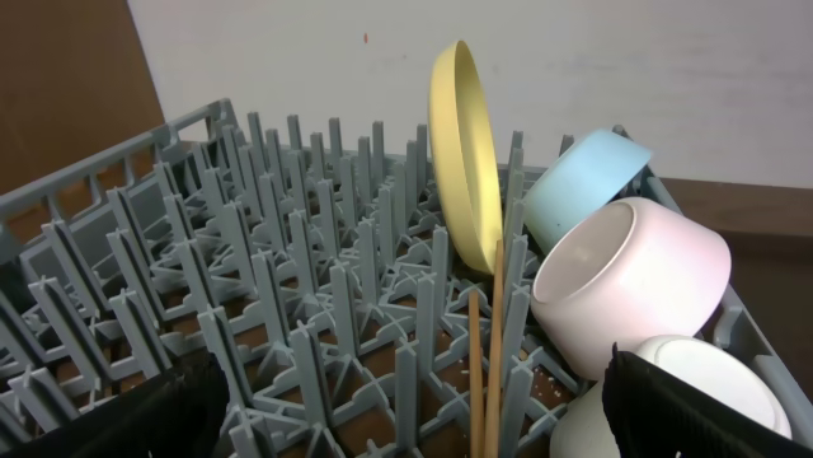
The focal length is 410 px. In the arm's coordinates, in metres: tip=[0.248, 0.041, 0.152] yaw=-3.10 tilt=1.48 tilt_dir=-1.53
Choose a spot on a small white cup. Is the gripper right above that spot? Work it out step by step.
Small white cup: pixel (630, 281)
Where the gripper would land: below the image
Offset right in the image ≈ 0.113 m
Offset up in the image ≈ 0.100 m
Image right, in the arm's axes = (cos(yaw), sin(yaw)) = (cos(-3.10), sin(-3.10)) = (-0.999, -0.042)
Image up, in the arm's axes = (-sin(yaw), cos(yaw)) = (0.042, -0.999)
Move = offset right · image right + offset up · image up = 0.113 · (-0.999, -0.042) + 0.100 · (0.042, -0.999) = (-0.109, -0.105) m
New position = tip + move = (0.248, 0.041) + (-0.109, -0.105) = (0.139, -0.064) m
Distance to move = √((-0.109)² + (-0.105)²) = 0.151 m
Lined up (within 0.02 m)? 0.151 ≥ 0.02, so no
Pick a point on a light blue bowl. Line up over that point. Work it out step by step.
Light blue bowl: pixel (602, 160)
Where the gripper would land: below the image
Offset right in the image ≈ 0.143 m
Offset up in the image ≈ 0.223 m
Image right, in the arm's axes = (cos(yaw), sin(yaw)) = (cos(-3.10), sin(-3.10)) = (-0.999, -0.042)
Image up, in the arm's axes = (-sin(yaw), cos(yaw)) = (0.042, -0.999)
Move = offset right · image right + offset up · image up = 0.143 · (-0.999, -0.042) + 0.223 · (0.042, -0.999) = (-0.133, -0.229) m
New position = tip + move = (0.248, 0.041) + (-0.133, -0.229) = (0.115, -0.188) m
Distance to move = √((-0.133)² + (-0.229)²) = 0.265 m
Already lined up (within 0.02 m)? 0.265 ≥ 0.02, so no
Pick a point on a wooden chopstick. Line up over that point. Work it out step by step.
Wooden chopstick: pixel (475, 349)
Where the gripper would land: below the image
Offset right in the image ≈ 0.043 m
Offset up in the image ≈ 0.116 m
Image right, in the arm's axes = (cos(yaw), sin(yaw)) = (cos(-3.10), sin(-3.10)) = (-0.999, -0.042)
Image up, in the arm's axes = (-sin(yaw), cos(yaw)) = (0.042, -0.999)
Move = offset right · image right + offset up · image up = 0.043 · (-0.999, -0.042) + 0.116 · (0.042, -0.999) = (-0.038, -0.118) m
New position = tip + move = (0.248, 0.041) + (-0.038, -0.118) = (0.210, -0.077) m
Distance to move = √((-0.038)² + (-0.118)²) = 0.124 m
Already lined up (within 0.02 m)? 0.124 ≥ 0.02, so no
